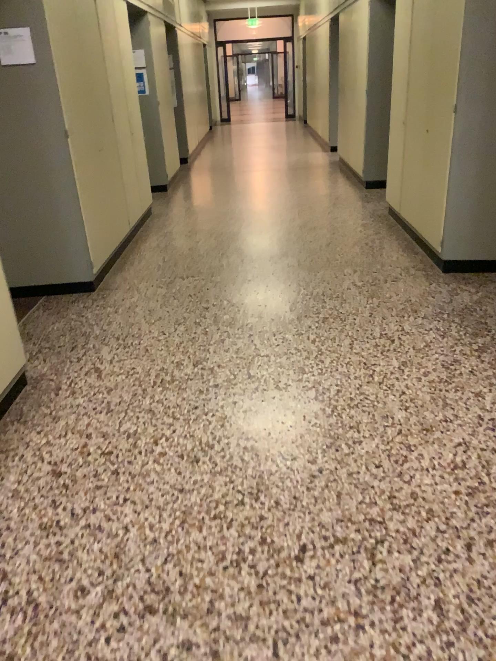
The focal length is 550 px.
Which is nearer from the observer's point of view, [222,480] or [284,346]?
[222,480]

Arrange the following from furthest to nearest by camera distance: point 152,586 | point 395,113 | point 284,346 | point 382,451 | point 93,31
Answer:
point 395,113 → point 93,31 → point 284,346 → point 382,451 → point 152,586

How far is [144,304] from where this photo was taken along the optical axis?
3908mm

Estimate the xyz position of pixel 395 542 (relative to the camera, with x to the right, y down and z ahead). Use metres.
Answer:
(0.50, 0.74, 1.84)

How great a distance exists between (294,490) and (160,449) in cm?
64

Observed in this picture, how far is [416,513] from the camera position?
194cm

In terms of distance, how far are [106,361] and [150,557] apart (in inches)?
59.7

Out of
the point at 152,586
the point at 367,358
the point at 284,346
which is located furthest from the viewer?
the point at 284,346

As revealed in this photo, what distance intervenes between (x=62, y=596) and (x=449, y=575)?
122 centimetres

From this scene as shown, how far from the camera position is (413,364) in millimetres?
2908

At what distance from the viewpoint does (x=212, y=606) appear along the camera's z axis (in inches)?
65.5

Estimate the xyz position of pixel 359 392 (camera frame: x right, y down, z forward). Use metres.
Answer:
(0.56, 0.34, 2.70)

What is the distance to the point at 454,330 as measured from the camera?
324 cm

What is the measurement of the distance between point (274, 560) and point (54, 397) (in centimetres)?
155

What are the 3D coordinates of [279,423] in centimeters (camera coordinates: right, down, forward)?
(15, 46, 251)

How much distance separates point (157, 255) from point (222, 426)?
2.67 m

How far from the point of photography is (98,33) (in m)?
4.38

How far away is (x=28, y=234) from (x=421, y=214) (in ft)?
10.0

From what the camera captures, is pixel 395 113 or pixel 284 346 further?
pixel 395 113

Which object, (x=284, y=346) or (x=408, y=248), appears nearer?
(x=284, y=346)

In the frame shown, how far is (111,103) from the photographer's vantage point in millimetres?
4816

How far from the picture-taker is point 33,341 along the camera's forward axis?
347cm

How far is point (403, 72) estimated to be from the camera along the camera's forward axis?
15.1ft
